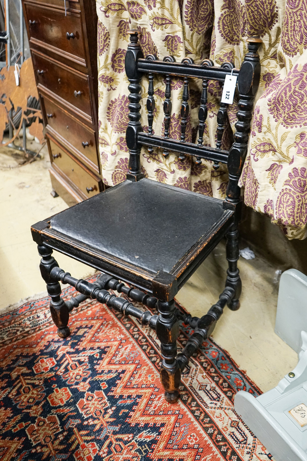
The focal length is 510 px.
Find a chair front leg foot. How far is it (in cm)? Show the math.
Position in the image: (168, 350)
Edge pixels: (165, 301), (172, 403)
Apparent size = sqrt((172 - 165)^2 + (403 - 301)^2) = 102 px
Real size: about 26.9 cm
Distance = focal length * real size / apparent size = 510 * 26.9 / 102 = 134.5 cm
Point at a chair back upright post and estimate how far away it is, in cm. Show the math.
Position in the image: (243, 117)
Edge pixels: (231, 201), (254, 37)
Apparent size = sqrt((254 - 231)^2 + (201 - 37)^2) = 166 px
Real size: about 45.4 cm
Distance = focal length * real size / apparent size = 510 * 45.4 / 166 = 139.5 cm
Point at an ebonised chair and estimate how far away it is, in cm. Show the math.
Position in the image: (155, 218)
Edge pixels: (166, 398), (249, 38)
Apparent size = sqrt((249 - 166)^2 + (398 - 38)^2) = 369 px
Real size: about 106.0 cm
Distance = focal length * real size / apparent size = 510 * 106.0 / 369 = 146.5 cm
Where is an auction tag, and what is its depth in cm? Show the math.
Position in the image: (228, 89)
Edge pixels: (226, 103), (231, 75)
Apparent size = sqrt((231 - 226)^2 + (103 - 75)^2) = 28 px
Real size: about 7.9 cm
Distance = focal length * real size / apparent size = 510 * 7.9 / 28 = 143.9 cm
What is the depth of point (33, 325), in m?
1.74
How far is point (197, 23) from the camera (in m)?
1.46
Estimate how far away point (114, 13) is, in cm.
156.5
